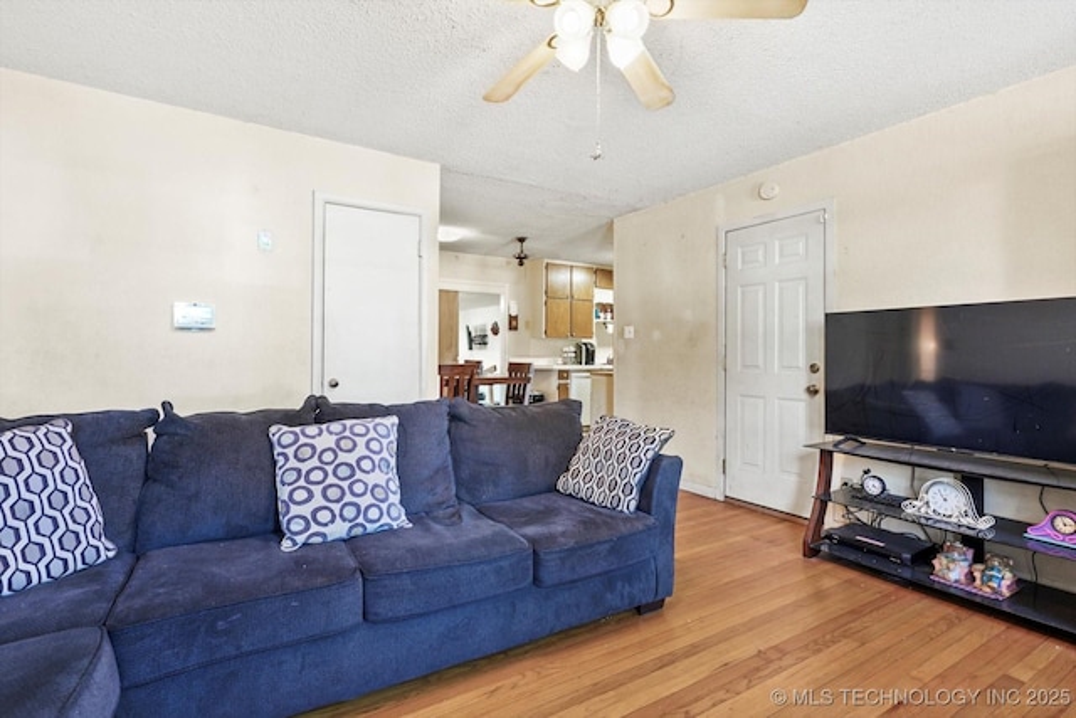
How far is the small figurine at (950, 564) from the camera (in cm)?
245.9
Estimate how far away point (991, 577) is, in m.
2.334
